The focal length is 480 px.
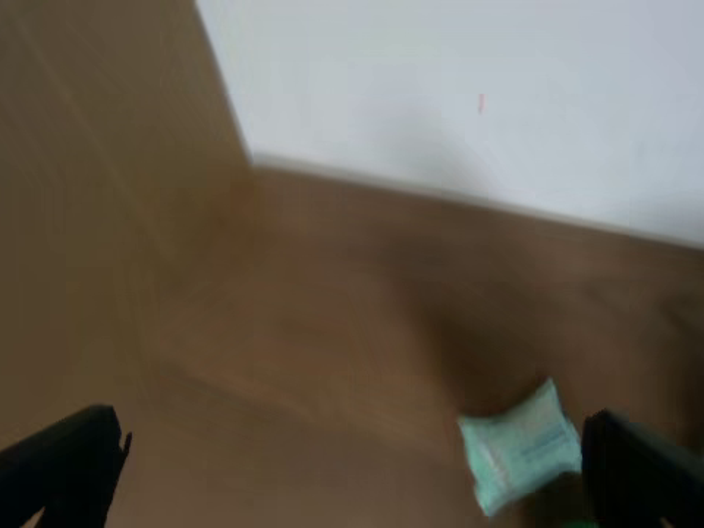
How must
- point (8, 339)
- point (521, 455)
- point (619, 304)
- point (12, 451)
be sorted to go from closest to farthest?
1. point (12, 451)
2. point (521, 455)
3. point (8, 339)
4. point (619, 304)

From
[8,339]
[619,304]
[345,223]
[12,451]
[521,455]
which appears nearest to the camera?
[12,451]

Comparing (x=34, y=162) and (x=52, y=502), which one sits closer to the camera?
(x=52, y=502)

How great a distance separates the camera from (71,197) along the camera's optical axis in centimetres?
51.0

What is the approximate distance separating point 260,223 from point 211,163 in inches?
4.62

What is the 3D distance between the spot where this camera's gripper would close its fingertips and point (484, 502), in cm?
42.8

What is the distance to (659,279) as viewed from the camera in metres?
0.57

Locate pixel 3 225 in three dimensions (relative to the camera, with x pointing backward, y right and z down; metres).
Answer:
(-0.454, -0.336, -0.037)

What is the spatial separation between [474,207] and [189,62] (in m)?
0.42

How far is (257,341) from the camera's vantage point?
58.3 centimetres

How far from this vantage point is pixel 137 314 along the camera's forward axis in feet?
2.04

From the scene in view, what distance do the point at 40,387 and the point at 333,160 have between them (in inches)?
19.04

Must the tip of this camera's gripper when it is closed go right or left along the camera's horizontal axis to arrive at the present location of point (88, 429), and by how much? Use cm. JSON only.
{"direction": "left", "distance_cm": 4.7}

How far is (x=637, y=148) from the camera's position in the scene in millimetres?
527

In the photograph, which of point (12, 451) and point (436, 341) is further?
point (436, 341)

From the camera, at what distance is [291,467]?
0.50 metres

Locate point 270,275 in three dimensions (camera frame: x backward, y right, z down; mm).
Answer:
(-634, -108, 15)

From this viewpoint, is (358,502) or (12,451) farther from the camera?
(358,502)

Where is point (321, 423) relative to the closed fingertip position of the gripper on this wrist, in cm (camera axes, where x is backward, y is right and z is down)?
(-42.5, -3.2, 14.0)

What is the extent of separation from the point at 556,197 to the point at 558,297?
14.3cm

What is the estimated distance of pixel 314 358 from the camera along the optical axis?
1.844 feet

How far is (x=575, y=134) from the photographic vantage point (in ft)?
1.78

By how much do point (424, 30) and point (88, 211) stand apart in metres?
0.42

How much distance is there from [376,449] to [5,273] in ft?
1.36

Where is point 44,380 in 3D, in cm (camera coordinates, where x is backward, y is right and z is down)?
(-53.9, -35.2, 13.3)

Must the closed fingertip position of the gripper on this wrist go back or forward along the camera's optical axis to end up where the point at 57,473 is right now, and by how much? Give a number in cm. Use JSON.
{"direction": "back", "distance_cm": 1.8}

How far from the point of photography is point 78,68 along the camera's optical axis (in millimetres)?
480
